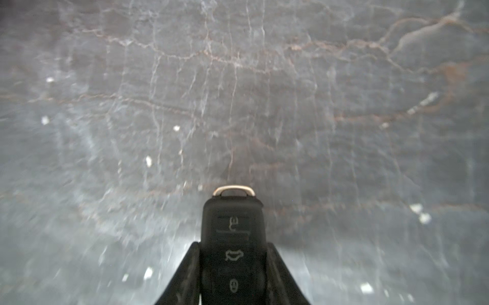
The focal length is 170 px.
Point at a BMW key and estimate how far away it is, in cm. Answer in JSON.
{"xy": [233, 243], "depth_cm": 7.9}
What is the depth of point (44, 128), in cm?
10.9
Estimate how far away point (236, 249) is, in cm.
7.8
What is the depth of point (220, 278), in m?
0.074
